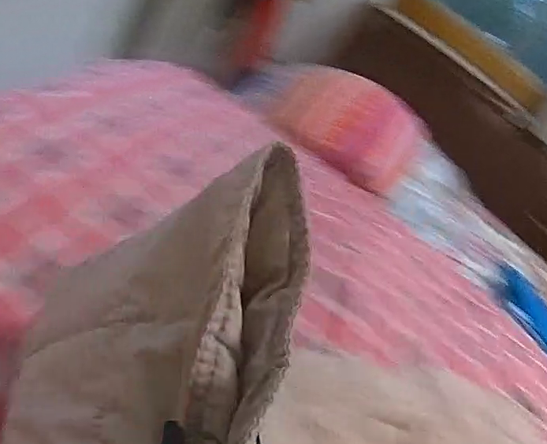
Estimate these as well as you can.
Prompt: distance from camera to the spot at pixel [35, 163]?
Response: about 367 millimetres

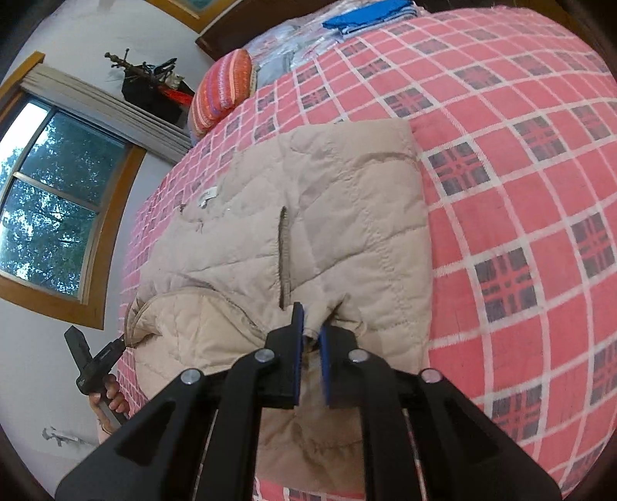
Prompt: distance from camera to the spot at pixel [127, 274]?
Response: about 698 millimetres

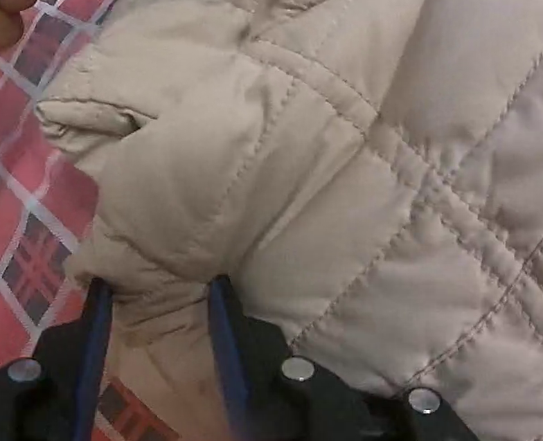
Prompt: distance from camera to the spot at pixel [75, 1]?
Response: about 252 millimetres

